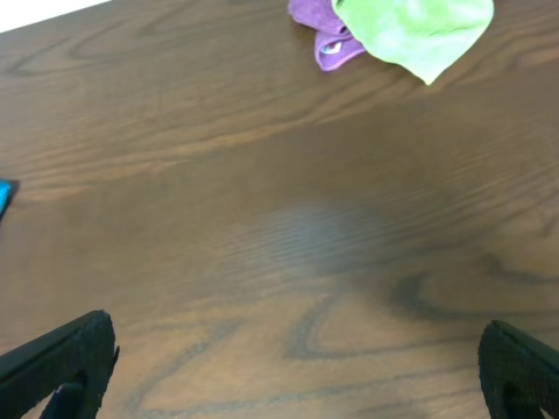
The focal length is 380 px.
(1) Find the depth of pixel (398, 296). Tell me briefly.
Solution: Pixel (398, 296) appears at a camera distance of 0.301 m.
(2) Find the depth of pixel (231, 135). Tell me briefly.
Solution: Pixel (231, 135) appears at a camera distance of 0.412 m.
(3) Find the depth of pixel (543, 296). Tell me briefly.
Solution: Pixel (543, 296) appears at a camera distance of 0.280 m.
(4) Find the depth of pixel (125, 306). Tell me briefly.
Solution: Pixel (125, 306) appears at a camera distance of 0.342 m.
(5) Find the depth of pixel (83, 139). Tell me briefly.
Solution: Pixel (83, 139) appears at a camera distance of 0.452 m.
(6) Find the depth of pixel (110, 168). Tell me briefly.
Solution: Pixel (110, 168) appears at a camera distance of 0.423 m.
